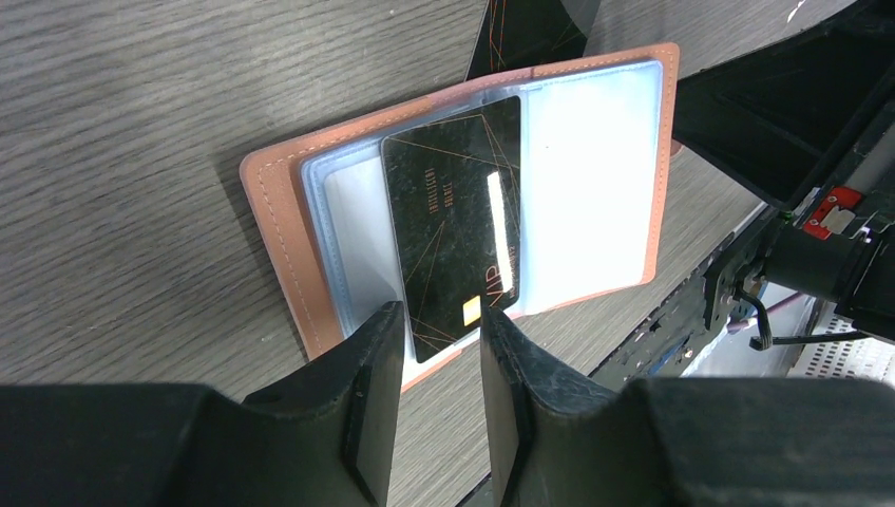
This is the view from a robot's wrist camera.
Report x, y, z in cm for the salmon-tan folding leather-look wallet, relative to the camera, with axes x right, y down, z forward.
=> [5.2, -4.7, 16.6]
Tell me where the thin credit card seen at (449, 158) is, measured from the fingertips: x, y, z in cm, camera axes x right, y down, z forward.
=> [0.4, -4.8, -0.9]
